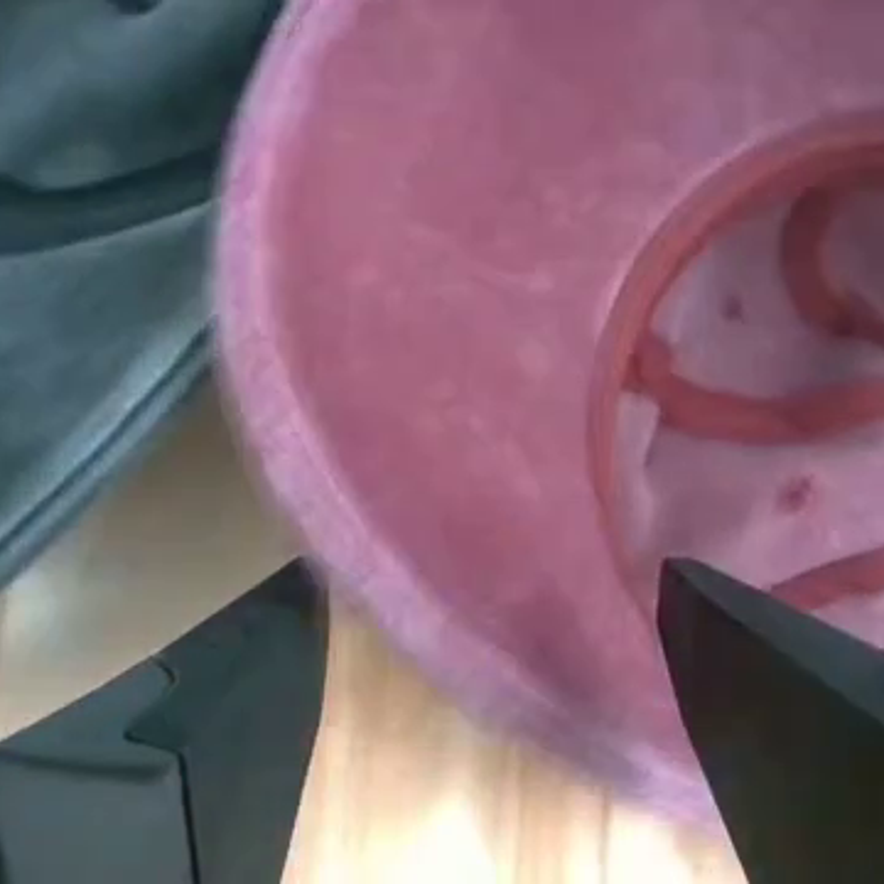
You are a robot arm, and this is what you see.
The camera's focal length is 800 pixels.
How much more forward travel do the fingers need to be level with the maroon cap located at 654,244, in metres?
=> 0.052 metres
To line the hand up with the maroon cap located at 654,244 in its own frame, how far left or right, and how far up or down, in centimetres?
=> right by 3.2 centimetres, up by 3.9 centimetres
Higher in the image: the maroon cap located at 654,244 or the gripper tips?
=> the maroon cap located at 654,244
